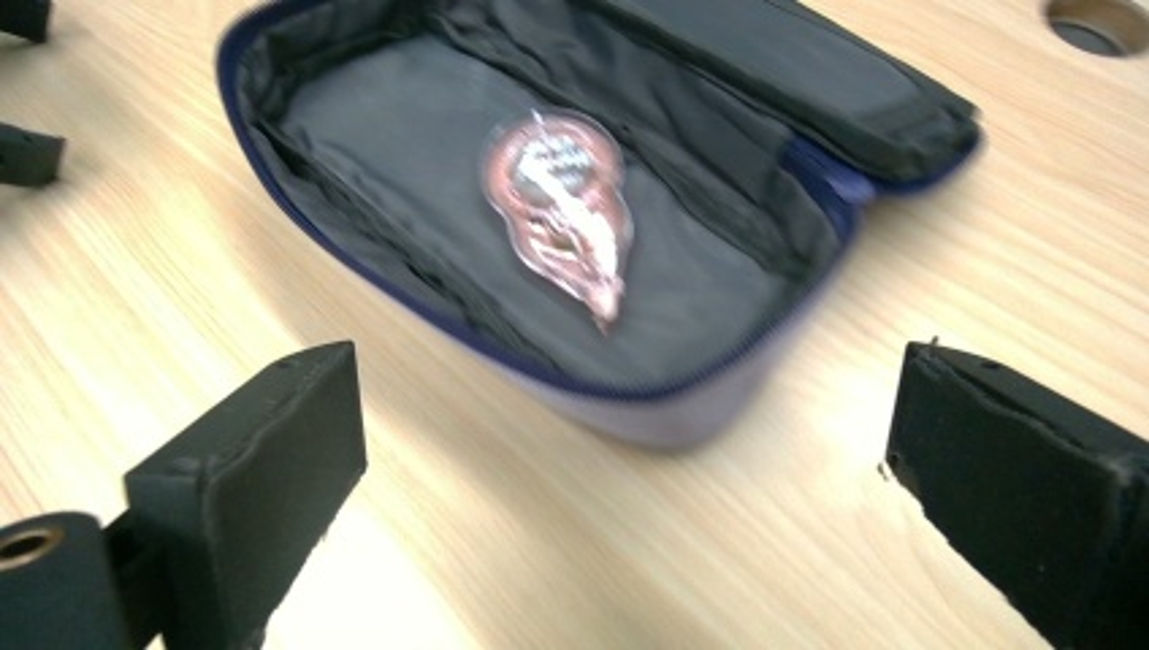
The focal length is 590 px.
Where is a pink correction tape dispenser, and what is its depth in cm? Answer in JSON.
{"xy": [551, 169], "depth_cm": 22.9}
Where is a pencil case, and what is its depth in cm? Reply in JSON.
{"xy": [770, 123], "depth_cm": 19.1}
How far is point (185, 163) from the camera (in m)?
0.24
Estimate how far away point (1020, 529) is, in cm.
6.9
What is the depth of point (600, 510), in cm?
17.7
